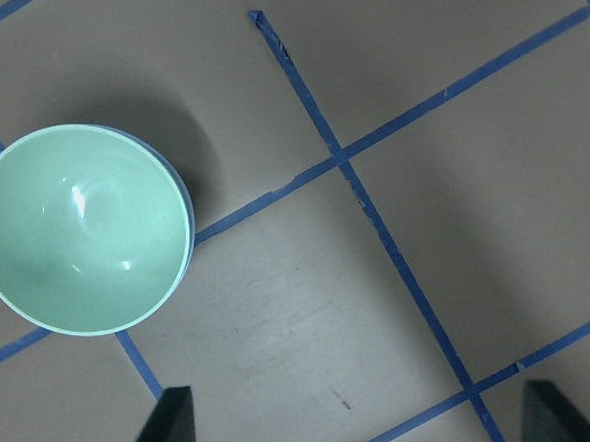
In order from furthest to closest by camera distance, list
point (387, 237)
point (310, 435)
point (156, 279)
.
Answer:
point (310, 435) > point (387, 237) > point (156, 279)

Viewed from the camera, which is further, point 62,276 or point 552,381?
point 552,381

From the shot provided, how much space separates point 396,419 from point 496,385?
0.307ft

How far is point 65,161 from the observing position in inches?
16.31

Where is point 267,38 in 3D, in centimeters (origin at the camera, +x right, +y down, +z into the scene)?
(-2.2, -14.8, 43.3)

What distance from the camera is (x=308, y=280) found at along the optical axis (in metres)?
0.465

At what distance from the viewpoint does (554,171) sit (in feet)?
1.462

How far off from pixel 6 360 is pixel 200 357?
0.169 metres

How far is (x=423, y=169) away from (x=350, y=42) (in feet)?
0.398

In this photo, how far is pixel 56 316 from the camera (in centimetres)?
40.5

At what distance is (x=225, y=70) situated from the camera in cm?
43.7

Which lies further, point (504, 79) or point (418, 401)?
point (418, 401)

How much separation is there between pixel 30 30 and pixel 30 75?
0.118 ft

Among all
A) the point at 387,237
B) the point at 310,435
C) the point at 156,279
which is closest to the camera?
the point at 156,279

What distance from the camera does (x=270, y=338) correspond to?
0.475 m

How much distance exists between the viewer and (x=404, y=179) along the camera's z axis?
17.70 inches

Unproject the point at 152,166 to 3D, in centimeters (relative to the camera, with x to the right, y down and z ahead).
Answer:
(-11.1, -4.3, 42.2)

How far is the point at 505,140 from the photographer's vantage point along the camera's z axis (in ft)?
1.451

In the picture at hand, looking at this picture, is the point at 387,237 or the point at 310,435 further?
the point at 310,435

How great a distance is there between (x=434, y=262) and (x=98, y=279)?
0.282m

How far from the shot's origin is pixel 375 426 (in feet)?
1.594

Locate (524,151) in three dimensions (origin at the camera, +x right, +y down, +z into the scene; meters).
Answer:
(0.192, -0.058, 0.444)

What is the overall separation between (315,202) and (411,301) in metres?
0.120
